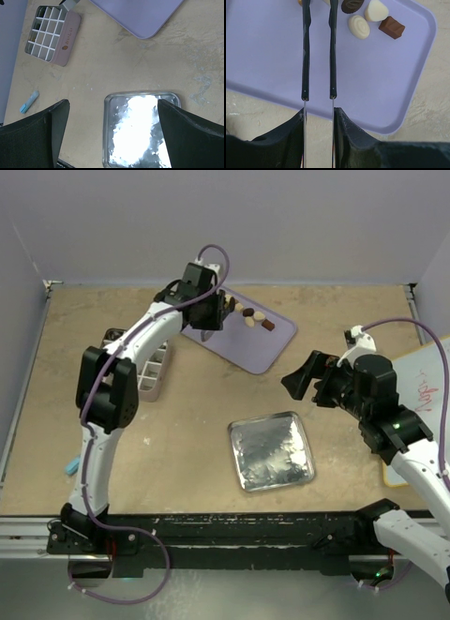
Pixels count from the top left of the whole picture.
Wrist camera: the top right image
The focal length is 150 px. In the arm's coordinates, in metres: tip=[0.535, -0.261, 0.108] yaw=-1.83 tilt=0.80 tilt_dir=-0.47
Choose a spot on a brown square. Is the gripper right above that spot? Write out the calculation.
Brown square: pixel (391, 27)
Spot straight below the gripper: (314, 98)
Error right in the picture ≈ 0.117 m
Error up in the picture ≈ 0.109 m
Picture right, in the arm's axes = (cos(yaw), sin(yaw)) = (cos(-1.83), sin(-1.83)) = (-0.256, -0.967)
Picture up, in the arm's axes = (-sin(yaw), cos(yaw)) = (0.967, -0.256)
Move = error right · picture right + error up · picture up = 0.117 · (-0.256, -0.967) + 0.109 · (0.967, -0.256) = (0.075, -0.141) m
Target = tip + move = (0.535, -0.261) + (0.075, -0.141) = (0.610, -0.402) m
Distance to move = √(0.075² + (-0.141)²) = 0.160 m
Lined up (within 0.02 m)? 0.160 ≥ 0.02, so no
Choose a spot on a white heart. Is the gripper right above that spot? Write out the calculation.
White heart: pixel (376, 10)
Spot straight below the gripper: (314, 98)
Error right in the picture ≈ 0.089 m
Error up in the picture ≈ 0.130 m
Picture right, in the arm's axes = (cos(yaw), sin(yaw)) = (cos(-1.83), sin(-1.83)) = (-0.256, -0.967)
Picture up, in the arm's axes = (-sin(yaw), cos(yaw)) = (0.967, -0.256)
Move = error right · picture right + error up · picture up = 0.089 · (-0.256, -0.967) + 0.130 · (0.967, -0.256) = (0.103, -0.119) m
Target = tip + move = (0.535, -0.261) + (0.103, -0.119) = (0.638, -0.380) m
Distance to move = √(0.103² + (-0.119)²) = 0.157 m
Lined up (within 0.02 m)? 0.157 ≥ 0.02, so no
